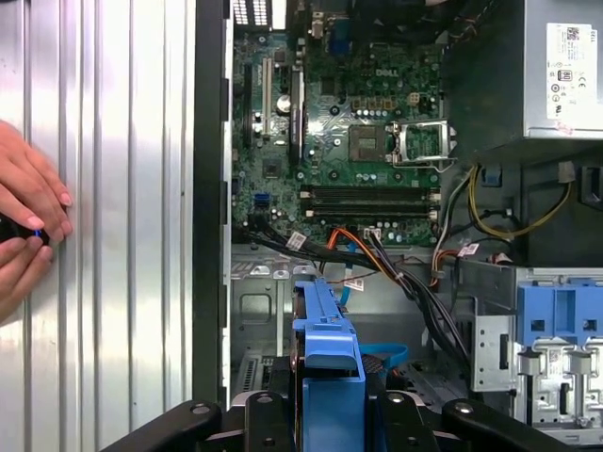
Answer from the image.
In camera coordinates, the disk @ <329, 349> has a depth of 13.4 cm.
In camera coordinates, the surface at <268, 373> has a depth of 38.5 cm.
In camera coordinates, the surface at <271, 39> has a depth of 42.7 cm.
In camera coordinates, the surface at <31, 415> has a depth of 43.1 cm.
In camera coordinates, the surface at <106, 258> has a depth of 43.6 cm.
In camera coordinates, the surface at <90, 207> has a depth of 43.6 cm.
